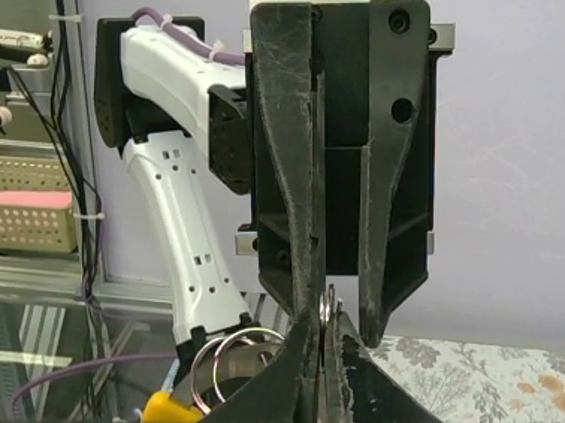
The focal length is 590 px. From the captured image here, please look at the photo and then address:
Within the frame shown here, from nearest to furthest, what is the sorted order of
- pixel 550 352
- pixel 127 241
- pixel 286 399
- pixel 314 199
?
pixel 286 399 < pixel 314 199 < pixel 550 352 < pixel 127 241

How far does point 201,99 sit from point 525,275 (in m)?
0.594

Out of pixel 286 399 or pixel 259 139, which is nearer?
pixel 286 399

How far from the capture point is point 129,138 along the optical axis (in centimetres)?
55.9

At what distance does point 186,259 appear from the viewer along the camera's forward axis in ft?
1.750

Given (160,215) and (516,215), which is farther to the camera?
(516,215)

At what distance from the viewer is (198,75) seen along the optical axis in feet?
1.367

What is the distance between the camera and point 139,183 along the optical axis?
56.1 cm

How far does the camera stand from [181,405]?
517 mm

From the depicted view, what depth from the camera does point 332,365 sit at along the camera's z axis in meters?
0.106

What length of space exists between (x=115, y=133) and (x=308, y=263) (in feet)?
1.415

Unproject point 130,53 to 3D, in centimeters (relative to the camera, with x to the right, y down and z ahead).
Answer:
(-12.5, -13.1, 50.7)

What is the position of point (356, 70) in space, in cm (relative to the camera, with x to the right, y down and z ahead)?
(2.7, -5.0, 21.2)

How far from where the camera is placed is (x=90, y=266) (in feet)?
2.818

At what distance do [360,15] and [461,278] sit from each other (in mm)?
677

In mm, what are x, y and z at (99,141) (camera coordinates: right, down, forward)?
(-244, -93, 811)

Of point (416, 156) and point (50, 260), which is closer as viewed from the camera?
point (416, 156)

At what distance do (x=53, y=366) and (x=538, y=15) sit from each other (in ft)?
2.372

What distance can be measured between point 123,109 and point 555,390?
597 mm

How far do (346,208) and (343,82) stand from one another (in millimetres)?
46

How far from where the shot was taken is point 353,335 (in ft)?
0.396

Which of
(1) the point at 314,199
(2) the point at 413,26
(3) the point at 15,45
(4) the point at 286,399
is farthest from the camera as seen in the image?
(3) the point at 15,45

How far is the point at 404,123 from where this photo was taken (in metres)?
0.189
